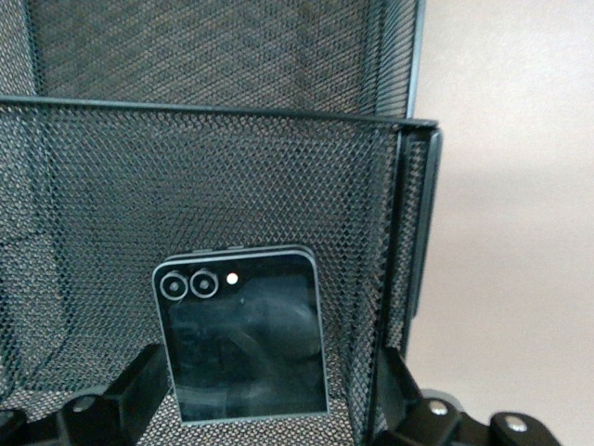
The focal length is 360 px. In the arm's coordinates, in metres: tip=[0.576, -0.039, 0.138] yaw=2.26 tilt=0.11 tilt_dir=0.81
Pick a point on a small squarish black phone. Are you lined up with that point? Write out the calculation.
Small squarish black phone: at (242, 334)
Spot straight below the gripper: (275, 354)
Offset right in the image ≈ -0.015 m
Offset up in the image ≈ 0.010 m
Image right, in the arm's axes = (cos(yaw), sin(yaw)) = (cos(2.26), sin(2.26)) = (-0.636, 0.772)
Image up, in the arm's axes = (-sin(yaw), cos(yaw)) = (-0.772, -0.636)
Move = offset right × image right + offset up × image up = -0.015 × (-0.636, 0.772) + 0.010 × (-0.772, -0.636) = (0.002, -0.018) m
Target = tip + move = (0.576, -0.039) + (0.002, -0.018) = (0.578, -0.057) m
Length of the move = √(0.002² + (-0.018)²) = 0.018 m
Lined up (within 0.02 m)? 0.018 < 0.02, so yes
